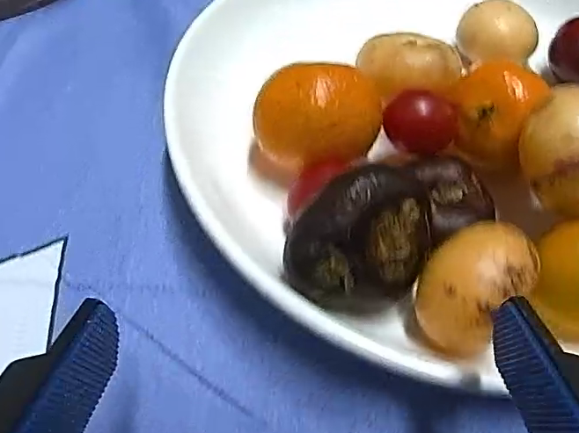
Operator: in the frame, does the white plate located at column 316, row 6 sit left or right of the small red tomato located at column 419, row 121? Answer in JSON.
Robot: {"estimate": "left"}
Operator: is the small red tomato located at column 419, row 121 less than 4.6 cm across
Answer in JSON.
Robot: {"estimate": true}
Operator: With respect to the picture, does the small red tomato located at column 419, row 121 head down or up to reach the white plate located at column 316, row 6? Answer in JSON.
Robot: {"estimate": "up"}
